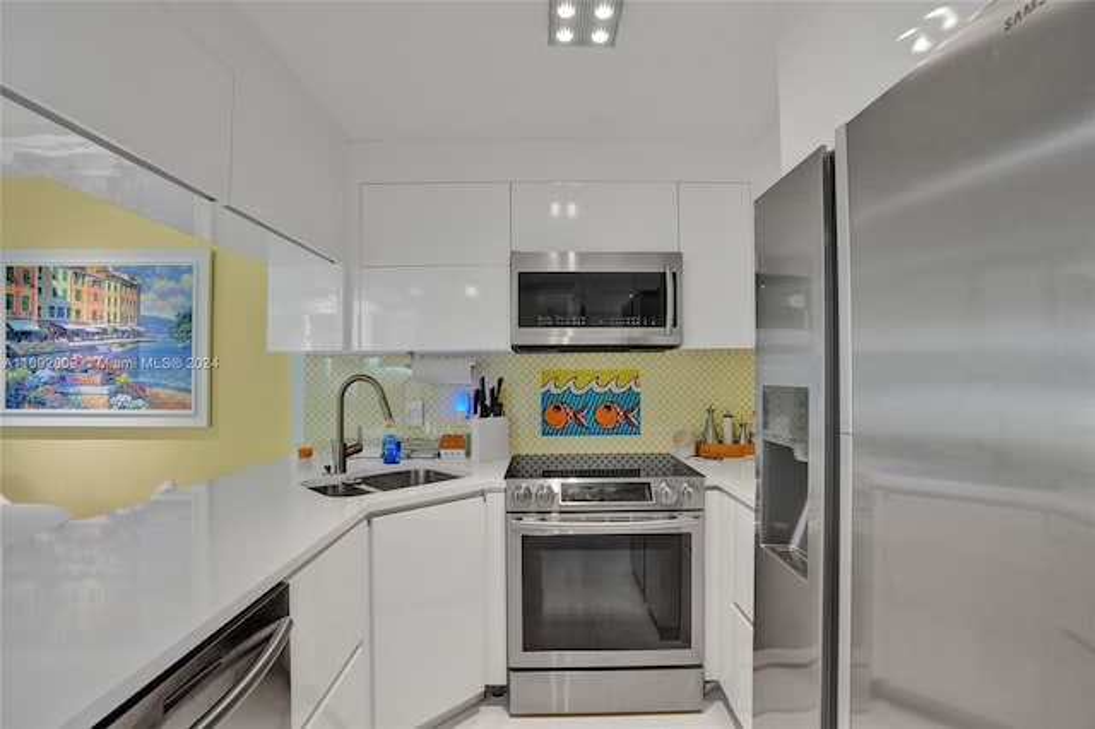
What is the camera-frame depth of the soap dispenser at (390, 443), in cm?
253.1
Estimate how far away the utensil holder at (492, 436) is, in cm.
264.5
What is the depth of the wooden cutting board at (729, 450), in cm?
269.9
